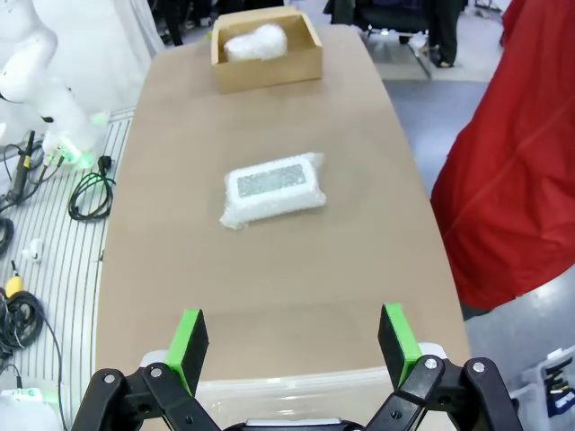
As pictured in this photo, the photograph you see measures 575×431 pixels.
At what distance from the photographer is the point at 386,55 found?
86.29 inches

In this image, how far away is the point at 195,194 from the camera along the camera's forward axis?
584mm

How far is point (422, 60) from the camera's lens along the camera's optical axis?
2158 millimetres

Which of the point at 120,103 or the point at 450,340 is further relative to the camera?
the point at 120,103

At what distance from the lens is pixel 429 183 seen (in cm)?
163.3

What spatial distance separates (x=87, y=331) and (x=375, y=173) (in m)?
0.688

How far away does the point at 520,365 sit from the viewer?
1151 millimetres

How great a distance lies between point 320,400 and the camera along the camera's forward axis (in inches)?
16.15

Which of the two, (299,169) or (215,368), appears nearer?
(215,368)

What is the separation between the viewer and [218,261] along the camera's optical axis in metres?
0.519

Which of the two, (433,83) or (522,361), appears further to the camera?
(433,83)

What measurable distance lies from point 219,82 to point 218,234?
0.367 meters

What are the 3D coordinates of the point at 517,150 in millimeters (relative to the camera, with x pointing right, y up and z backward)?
(351, 111, -404)

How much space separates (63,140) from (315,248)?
774 millimetres

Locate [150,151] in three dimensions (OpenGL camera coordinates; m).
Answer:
(-0.294, 0.153, -0.648)

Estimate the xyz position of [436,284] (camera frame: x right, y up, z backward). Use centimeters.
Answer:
(23.4, -9.7, -47.4)

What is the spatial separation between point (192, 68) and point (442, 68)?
82.20 inches

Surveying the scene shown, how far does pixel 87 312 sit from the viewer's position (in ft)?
2.050

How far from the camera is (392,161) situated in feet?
1.937

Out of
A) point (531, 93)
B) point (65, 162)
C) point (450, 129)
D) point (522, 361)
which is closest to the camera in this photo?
point (531, 93)

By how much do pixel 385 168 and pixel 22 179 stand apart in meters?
1.032

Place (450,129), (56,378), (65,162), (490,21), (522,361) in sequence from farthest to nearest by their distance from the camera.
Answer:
(490,21)
(450,129)
(522,361)
(65,162)
(56,378)

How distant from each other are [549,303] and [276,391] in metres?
1.657
